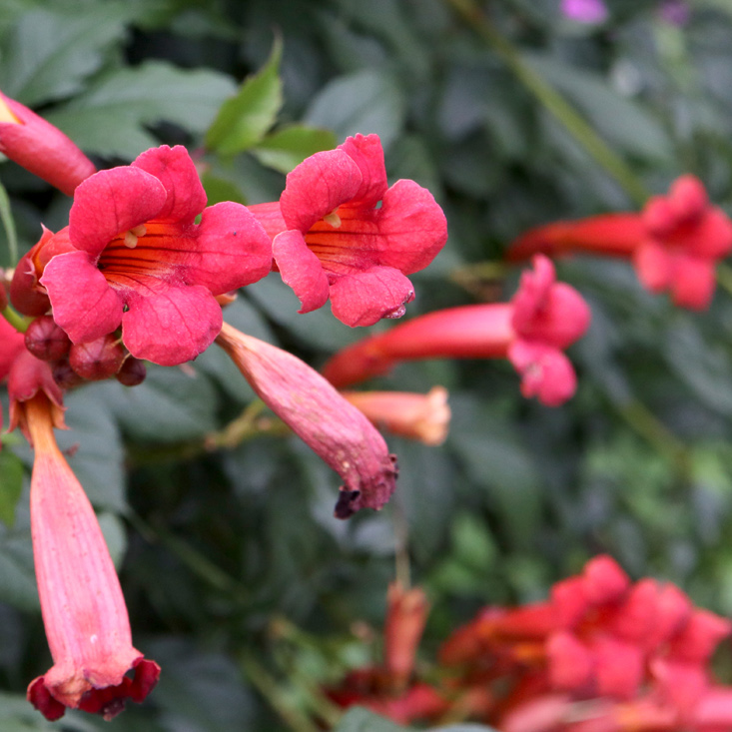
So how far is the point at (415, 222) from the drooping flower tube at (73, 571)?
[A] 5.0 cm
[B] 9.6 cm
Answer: [B] 9.6 cm
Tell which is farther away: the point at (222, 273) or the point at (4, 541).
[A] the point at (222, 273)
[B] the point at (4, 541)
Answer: [B] the point at (4, 541)
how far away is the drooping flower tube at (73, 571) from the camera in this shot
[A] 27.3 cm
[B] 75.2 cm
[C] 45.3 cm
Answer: [A] 27.3 cm
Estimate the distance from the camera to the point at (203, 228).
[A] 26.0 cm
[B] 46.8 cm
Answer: [A] 26.0 cm
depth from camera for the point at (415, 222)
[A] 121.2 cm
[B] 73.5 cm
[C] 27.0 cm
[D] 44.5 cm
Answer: [C] 27.0 cm
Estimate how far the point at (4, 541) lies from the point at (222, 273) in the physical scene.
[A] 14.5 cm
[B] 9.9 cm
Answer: [A] 14.5 cm
